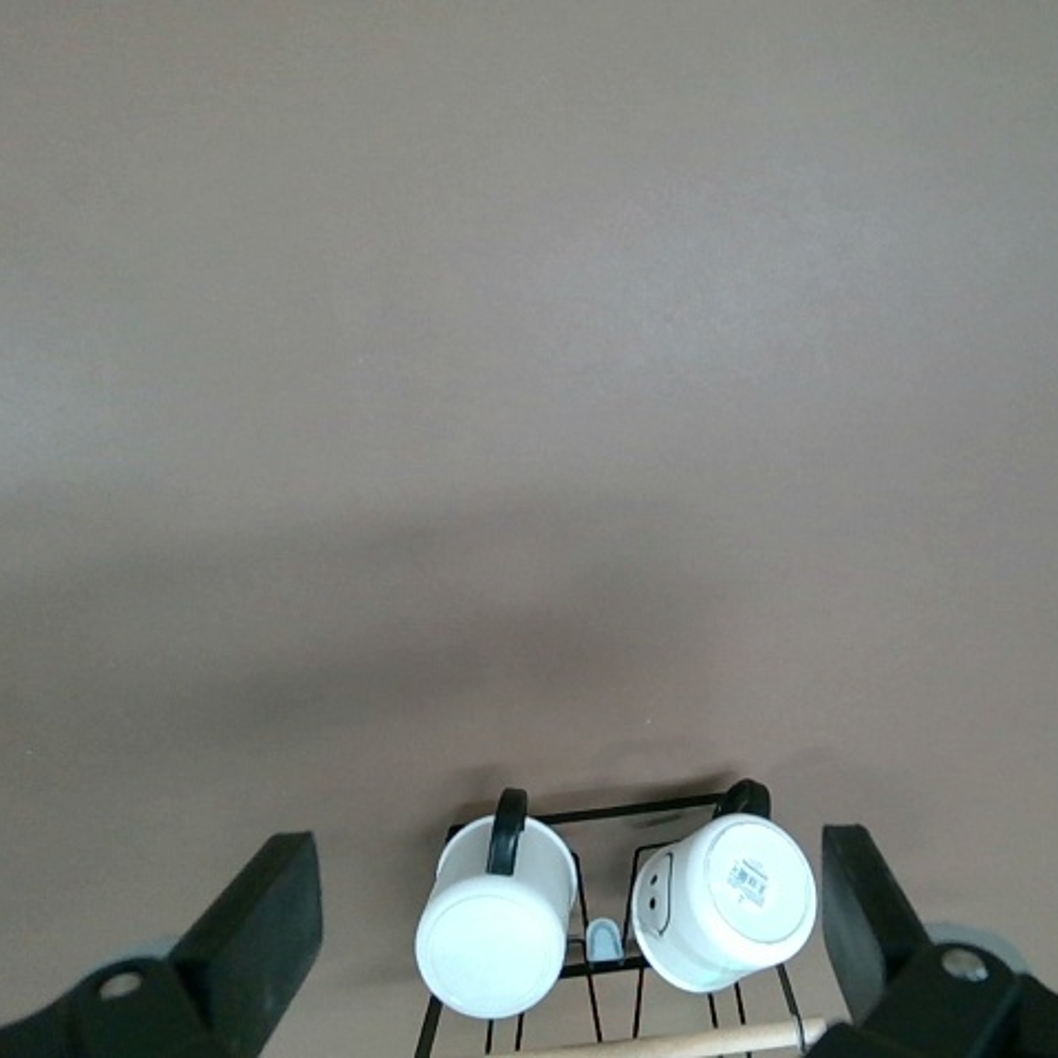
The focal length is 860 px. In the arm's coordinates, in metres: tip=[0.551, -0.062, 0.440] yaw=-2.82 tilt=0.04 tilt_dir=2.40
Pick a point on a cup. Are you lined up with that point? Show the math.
Cup: pixel (494, 924)
Spot straight below the gripper: (595, 523)
Offset right in the image ≈ -0.059 m
Offset up in the image ≈ -0.207 m
Image right, in the arm's axes = (cos(yaw), sin(yaw)) = (cos(-2.82), sin(-2.82)) = (-0.949, -0.316)
Image up, in the arm's axes = (-sin(yaw), cos(yaw)) = (0.316, -0.949)
Move = offset right · image right + offset up · image up = -0.059 · (-0.949, -0.316) + (-0.207) · (0.316, -0.949) = (-0.009, 0.215) m
New position = tip + move = (0.551, -0.062) + (-0.009, 0.215) = (0.542, 0.153) m
Length of the move = √((-0.009)² + 0.215²) = 0.215 m
Lined up (within 0.02 m)? 0.215 ≥ 0.02, so no
